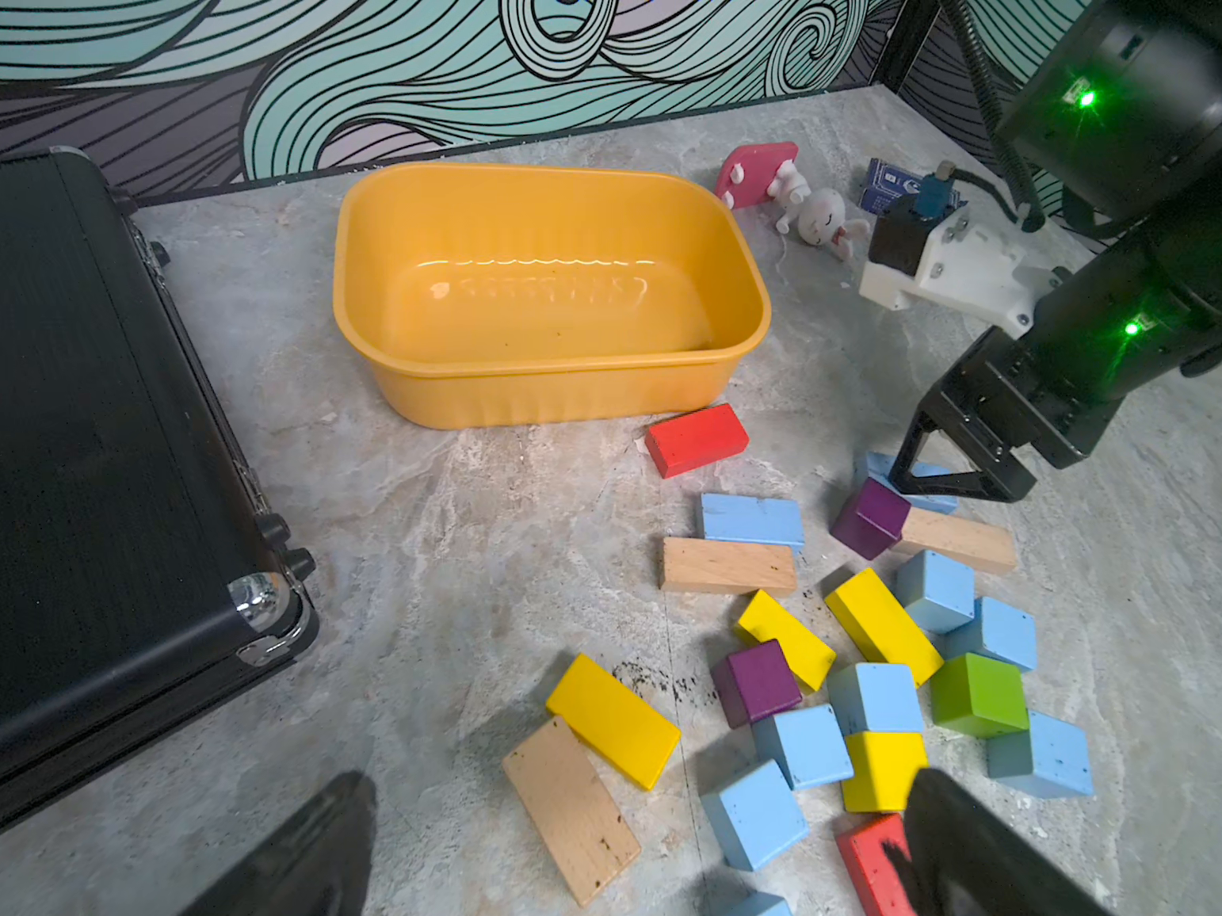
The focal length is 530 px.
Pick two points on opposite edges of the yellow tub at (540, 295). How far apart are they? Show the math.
Actual size ≈ 16.5 cm
Edges: (551, 168), (551, 421)
Size in the image = 421 - 168 = 253 px
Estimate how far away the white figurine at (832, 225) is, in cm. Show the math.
Actual size ≈ 5.2 cm
Edges: (802, 202), (851, 240)
Size in the image = sqrt((851 - 802)^2 + (240 - 202)^2) = 62 px
Distance from the camera = focal length * actual size / size in the image = 530 * 5.2 / 62 = 44.5 cm
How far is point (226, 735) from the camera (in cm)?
23.1
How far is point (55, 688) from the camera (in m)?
0.17
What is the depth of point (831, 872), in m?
0.24
